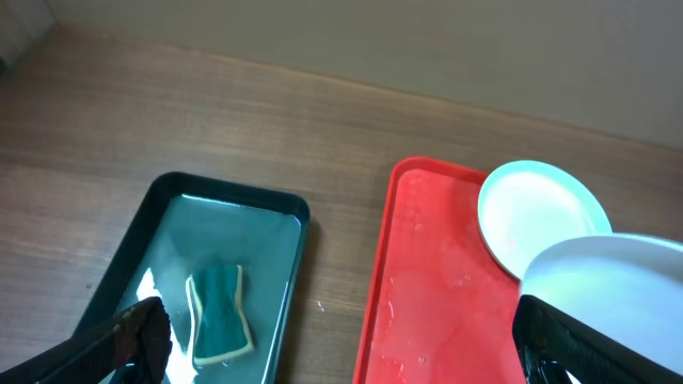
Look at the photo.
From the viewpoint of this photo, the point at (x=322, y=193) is 46 cm away.
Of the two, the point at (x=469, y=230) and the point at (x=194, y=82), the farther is the point at (x=194, y=82).
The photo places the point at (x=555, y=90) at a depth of 54 cm.
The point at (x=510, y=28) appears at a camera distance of 47 cm.
